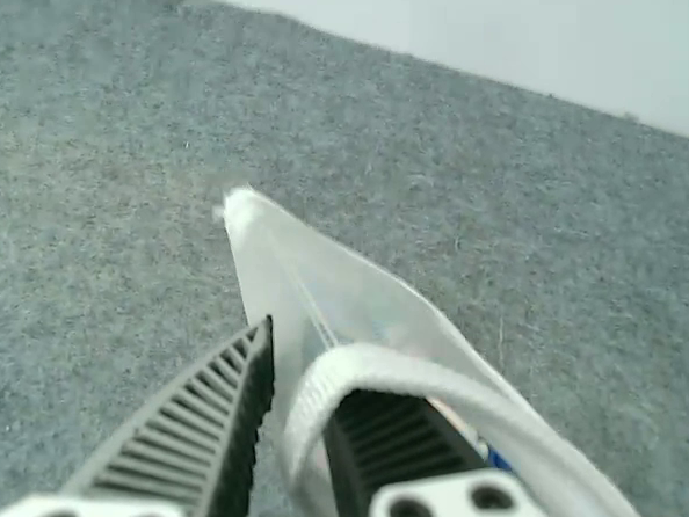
Q: Say the depth of the point at (588,139). In centimeters, please. Leave out the unit.
A: 37.9
Q: So how far away from us is the point at (456,181) in this picture in centimeters? Leave out the unit.
A: 34.2
Q: Find the distance between the point at (95,383) and the camera. In centimeters, please. Leave out the unit.
A: 24.7
